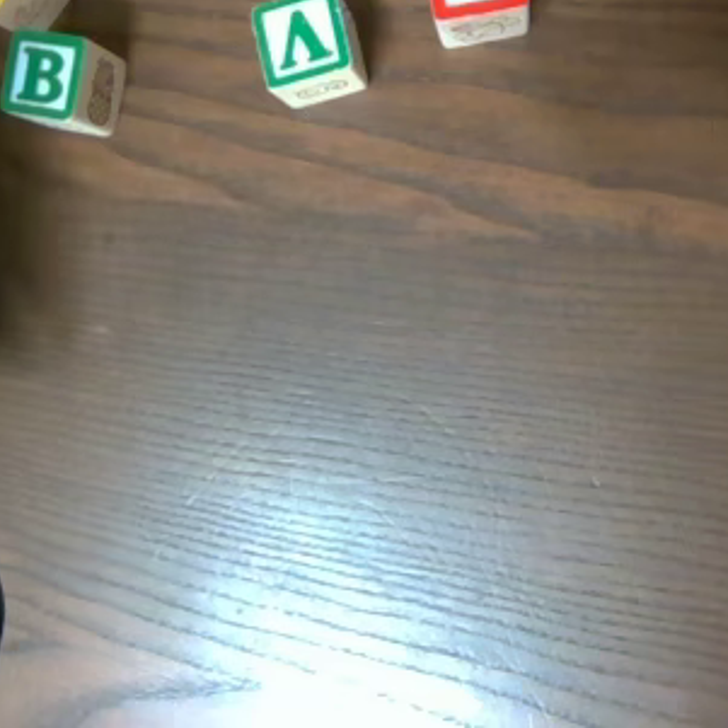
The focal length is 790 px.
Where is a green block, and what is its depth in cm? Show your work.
Position in the image: (301, 22)
Edges: (259, 48), (347, 22)
Apparent size = sqrt((347 - 259)^2 + (48 - 22)^2) = 92 px
Physical size ≈ 3.1 cm
Distance from the camera = focal length * physical size / apparent size = 790 * 3.1 / 92 = 26.6 cm
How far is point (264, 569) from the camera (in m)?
0.293
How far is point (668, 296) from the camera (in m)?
0.264
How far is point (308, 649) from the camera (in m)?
0.290
